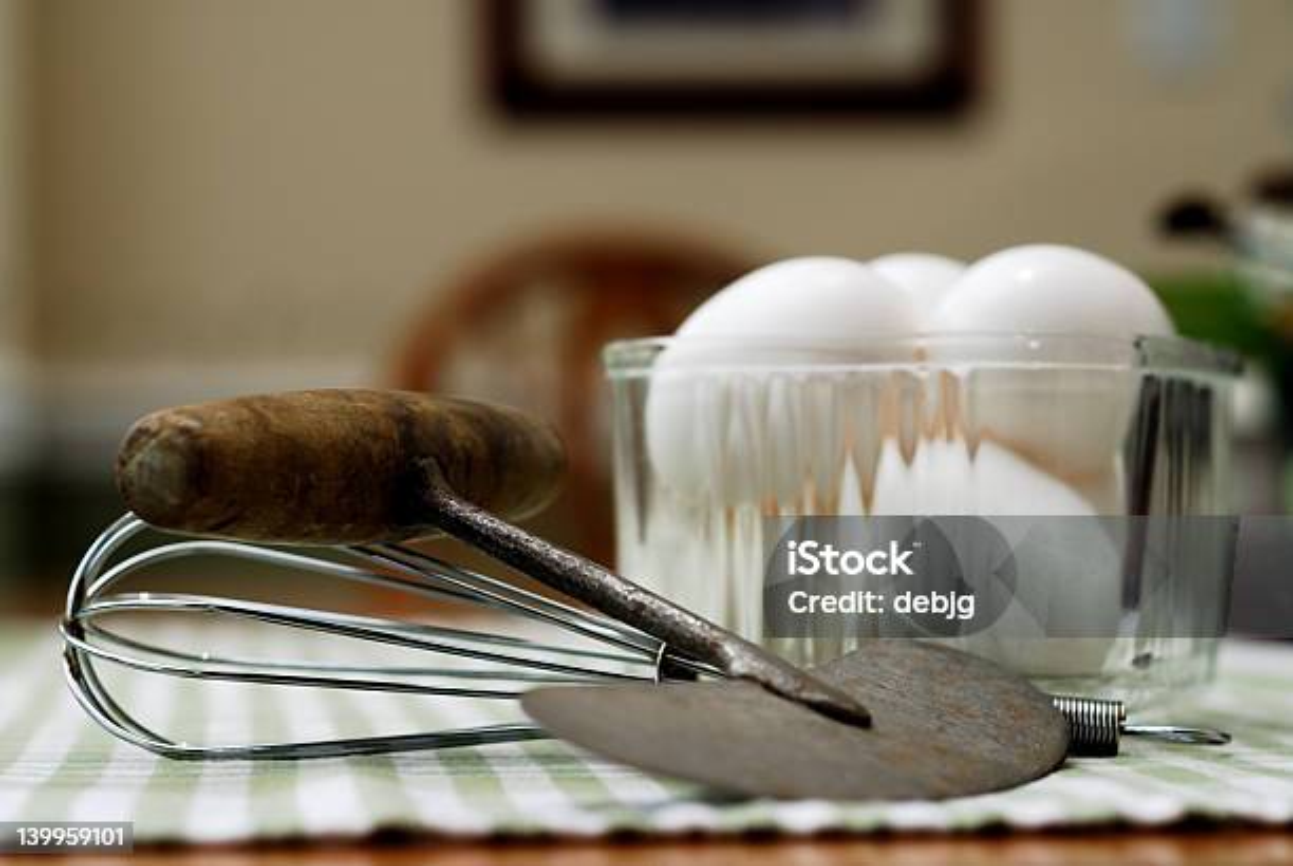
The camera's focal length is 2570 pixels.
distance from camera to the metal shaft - 40 cm
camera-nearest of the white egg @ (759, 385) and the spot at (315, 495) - The spot at (315, 495)
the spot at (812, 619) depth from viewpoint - 46 cm
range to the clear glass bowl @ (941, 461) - 46 cm
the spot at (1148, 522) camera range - 48 cm
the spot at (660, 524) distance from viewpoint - 49 cm
